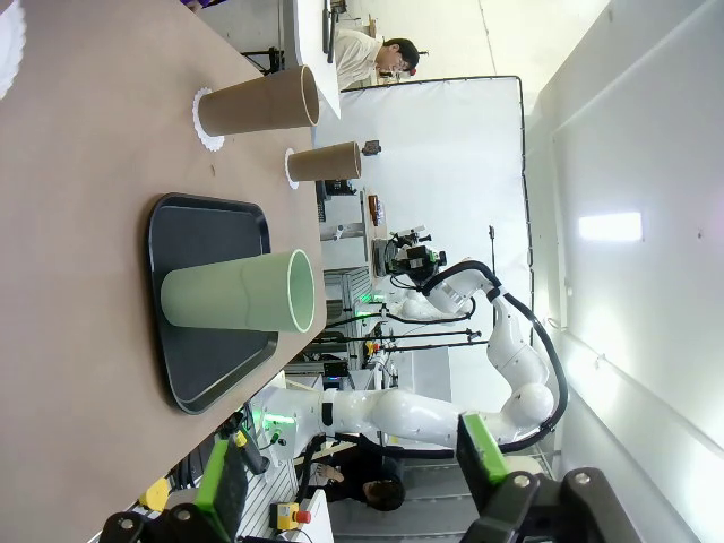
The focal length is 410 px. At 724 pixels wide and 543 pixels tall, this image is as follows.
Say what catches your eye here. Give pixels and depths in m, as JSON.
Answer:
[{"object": "mint cup", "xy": [236, 292], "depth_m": 0.393}]

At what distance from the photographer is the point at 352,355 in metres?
2.60

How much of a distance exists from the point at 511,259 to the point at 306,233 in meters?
2.82

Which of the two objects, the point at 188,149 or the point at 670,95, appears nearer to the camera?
the point at 188,149

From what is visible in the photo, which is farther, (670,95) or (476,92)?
(476,92)

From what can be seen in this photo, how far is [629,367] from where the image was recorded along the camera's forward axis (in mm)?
2513

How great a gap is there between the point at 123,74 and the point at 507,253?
3.45 meters

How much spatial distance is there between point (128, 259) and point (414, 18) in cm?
435.2

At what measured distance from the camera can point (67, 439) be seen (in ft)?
0.86

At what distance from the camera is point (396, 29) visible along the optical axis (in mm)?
3716

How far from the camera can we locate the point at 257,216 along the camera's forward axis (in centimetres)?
69.7

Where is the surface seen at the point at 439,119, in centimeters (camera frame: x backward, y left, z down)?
(-330.2, -73.2, -138.7)

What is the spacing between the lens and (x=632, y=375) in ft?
8.07

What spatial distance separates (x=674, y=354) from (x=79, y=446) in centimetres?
280.1

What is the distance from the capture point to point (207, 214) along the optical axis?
0.54 meters

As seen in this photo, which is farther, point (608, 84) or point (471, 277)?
point (608, 84)

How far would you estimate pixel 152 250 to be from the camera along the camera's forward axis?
39.5 cm

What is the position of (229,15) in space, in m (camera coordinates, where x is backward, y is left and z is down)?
(-2.360, 0.876, -1.853)
